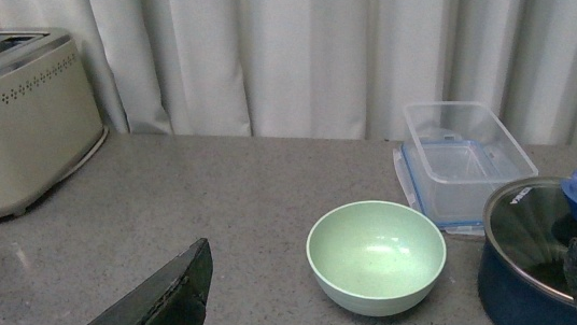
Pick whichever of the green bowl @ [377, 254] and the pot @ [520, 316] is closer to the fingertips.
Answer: pot
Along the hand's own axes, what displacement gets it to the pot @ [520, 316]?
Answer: right 13.8 cm, down 22.8 cm and forward 16.5 cm
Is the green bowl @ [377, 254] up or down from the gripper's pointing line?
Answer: down
